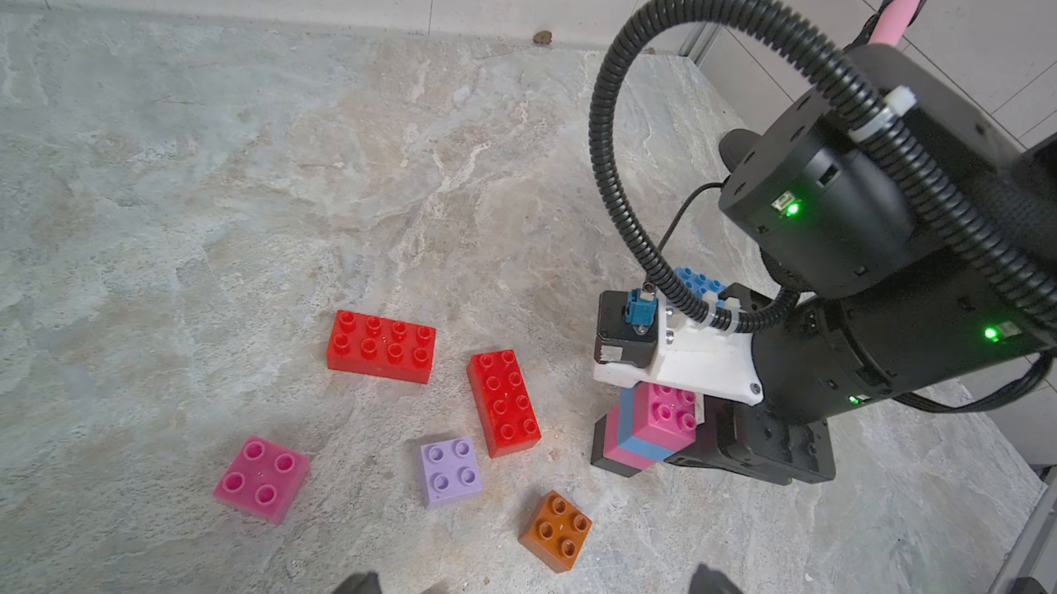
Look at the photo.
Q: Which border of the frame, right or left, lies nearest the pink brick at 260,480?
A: left
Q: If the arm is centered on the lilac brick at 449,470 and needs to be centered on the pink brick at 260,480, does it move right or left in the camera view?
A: left
